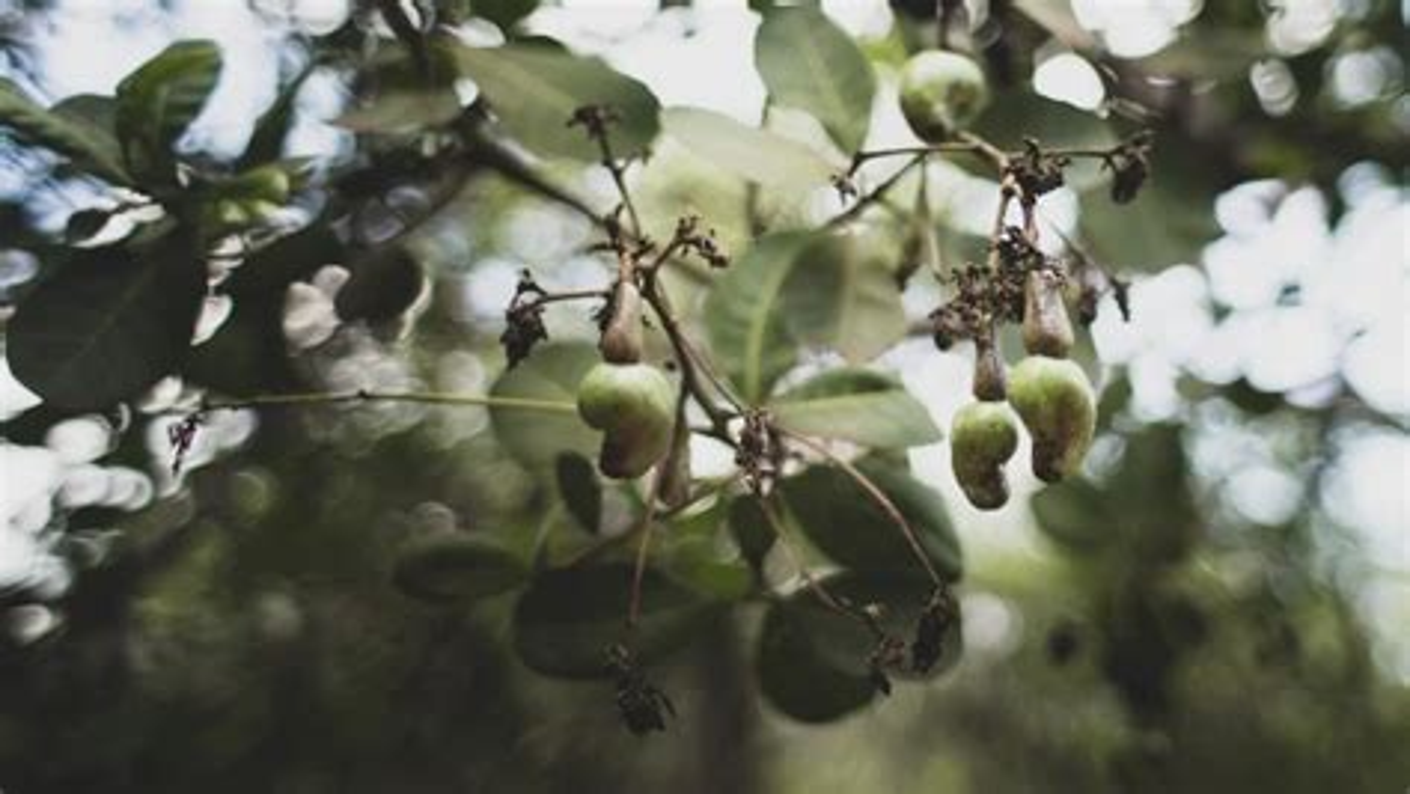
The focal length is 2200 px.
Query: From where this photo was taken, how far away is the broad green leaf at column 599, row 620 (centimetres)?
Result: 83.1 cm
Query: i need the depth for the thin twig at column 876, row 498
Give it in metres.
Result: 0.794 m
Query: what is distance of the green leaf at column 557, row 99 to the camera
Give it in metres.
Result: 0.806 m
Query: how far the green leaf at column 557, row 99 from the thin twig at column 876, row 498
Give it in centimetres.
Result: 18.6 cm
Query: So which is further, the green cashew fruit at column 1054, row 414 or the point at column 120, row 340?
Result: the point at column 120, row 340
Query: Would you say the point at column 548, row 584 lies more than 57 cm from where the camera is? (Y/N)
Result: Y
